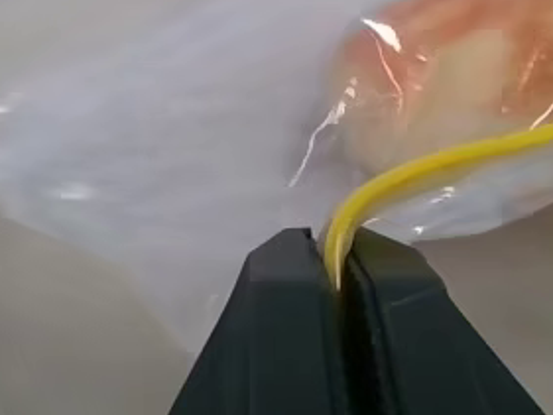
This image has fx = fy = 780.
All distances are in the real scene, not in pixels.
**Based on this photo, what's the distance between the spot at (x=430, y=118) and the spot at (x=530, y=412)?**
Straight line: 4.6 inches.

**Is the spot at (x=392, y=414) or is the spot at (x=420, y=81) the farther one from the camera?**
The spot at (x=420, y=81) is further away.

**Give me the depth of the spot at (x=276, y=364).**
Depth: 2.7 inches.

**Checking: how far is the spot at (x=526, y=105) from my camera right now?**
That's 6.8 inches.

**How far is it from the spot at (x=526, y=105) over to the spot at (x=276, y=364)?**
approx 4.9 inches

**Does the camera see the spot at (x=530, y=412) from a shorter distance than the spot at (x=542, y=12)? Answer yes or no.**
yes

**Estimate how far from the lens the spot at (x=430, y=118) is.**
Maybe 6.9 inches.

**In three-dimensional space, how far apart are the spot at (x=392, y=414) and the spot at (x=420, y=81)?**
Just about 5.1 inches.

